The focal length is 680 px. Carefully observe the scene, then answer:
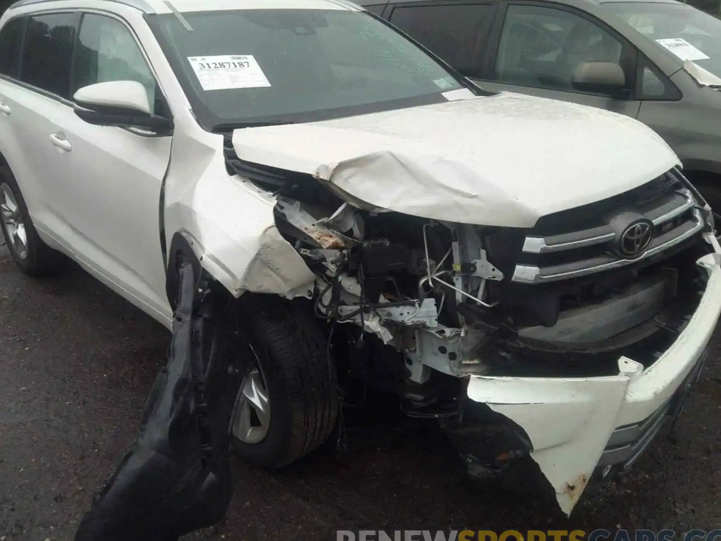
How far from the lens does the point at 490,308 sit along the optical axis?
6.98ft

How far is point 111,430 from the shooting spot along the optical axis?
3.05 metres

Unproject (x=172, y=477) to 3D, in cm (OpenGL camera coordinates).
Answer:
(-54, -60, -198)

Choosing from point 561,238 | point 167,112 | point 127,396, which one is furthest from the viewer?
point 127,396

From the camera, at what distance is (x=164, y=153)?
108 inches

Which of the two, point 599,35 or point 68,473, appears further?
point 599,35

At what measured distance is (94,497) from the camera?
197 cm

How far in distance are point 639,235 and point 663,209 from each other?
262 millimetres

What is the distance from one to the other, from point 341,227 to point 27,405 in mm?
1975

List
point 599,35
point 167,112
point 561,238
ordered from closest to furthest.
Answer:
point 561,238 < point 167,112 < point 599,35

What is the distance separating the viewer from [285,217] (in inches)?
89.0

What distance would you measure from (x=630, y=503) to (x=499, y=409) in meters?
1.03

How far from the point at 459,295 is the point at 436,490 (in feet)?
3.10

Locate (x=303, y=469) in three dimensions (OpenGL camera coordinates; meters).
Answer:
(-0.23, -0.80, -2.77)

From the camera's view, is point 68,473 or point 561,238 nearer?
point 561,238

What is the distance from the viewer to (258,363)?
2466mm

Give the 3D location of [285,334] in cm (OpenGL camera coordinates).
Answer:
(-26, -22, -238)

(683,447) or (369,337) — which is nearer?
(369,337)

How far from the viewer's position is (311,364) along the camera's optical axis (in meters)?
2.42

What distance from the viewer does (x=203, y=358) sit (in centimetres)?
214

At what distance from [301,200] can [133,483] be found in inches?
41.5

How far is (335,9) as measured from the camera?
368 cm

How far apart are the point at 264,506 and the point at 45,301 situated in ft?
8.24
